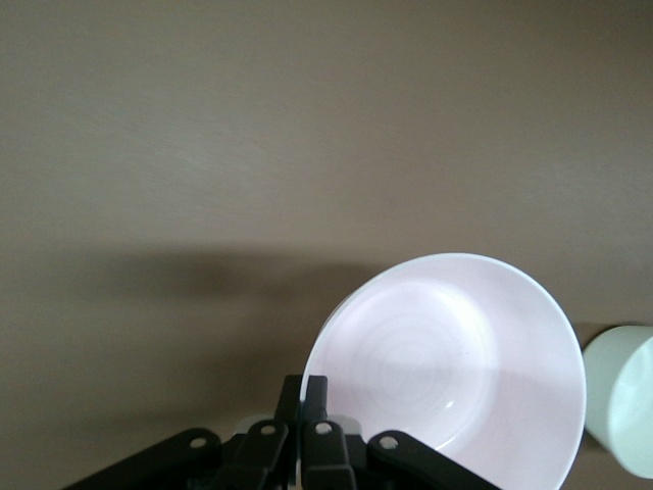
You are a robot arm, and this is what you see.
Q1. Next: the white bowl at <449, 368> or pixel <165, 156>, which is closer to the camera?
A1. the white bowl at <449, 368>

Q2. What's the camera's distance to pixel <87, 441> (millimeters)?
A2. 237mm

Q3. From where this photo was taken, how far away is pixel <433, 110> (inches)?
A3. 10.5in

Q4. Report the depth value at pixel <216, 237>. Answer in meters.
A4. 0.242m

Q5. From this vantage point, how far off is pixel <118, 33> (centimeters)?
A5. 21.6cm

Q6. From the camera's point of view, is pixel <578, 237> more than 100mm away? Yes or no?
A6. yes

